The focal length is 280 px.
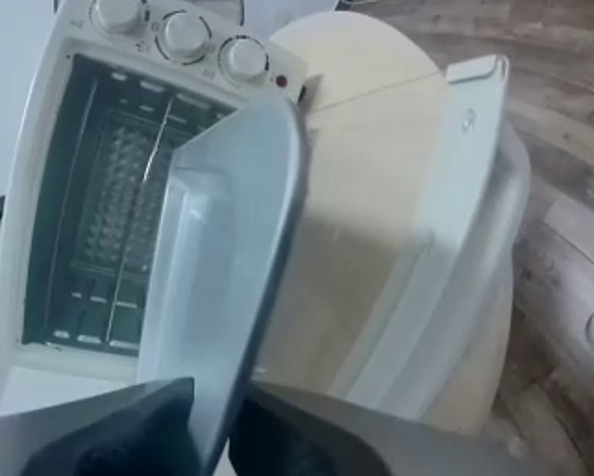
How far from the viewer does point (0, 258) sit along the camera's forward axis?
166mm

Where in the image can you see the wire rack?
[115,215]

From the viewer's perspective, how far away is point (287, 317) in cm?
25.5

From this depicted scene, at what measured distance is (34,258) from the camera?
20.2cm

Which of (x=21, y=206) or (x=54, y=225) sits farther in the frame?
(x=54, y=225)

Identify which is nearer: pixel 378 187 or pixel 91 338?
pixel 378 187

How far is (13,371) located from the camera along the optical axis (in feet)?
2.68

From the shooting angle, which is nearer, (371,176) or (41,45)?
(371,176)

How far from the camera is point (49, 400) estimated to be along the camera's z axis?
84.6cm

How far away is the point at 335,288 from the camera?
222 millimetres

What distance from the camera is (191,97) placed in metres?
0.26

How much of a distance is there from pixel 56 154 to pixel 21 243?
0.10 metres

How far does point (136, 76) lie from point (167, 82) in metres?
0.04

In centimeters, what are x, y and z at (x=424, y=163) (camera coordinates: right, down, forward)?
(8.6, -4.9, 18.7)

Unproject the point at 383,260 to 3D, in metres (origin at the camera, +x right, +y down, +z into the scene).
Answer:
(0.060, 0.015, 0.197)

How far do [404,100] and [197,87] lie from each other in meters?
0.18

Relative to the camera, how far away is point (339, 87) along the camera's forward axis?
0.895ft

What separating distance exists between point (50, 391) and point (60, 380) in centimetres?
7.8
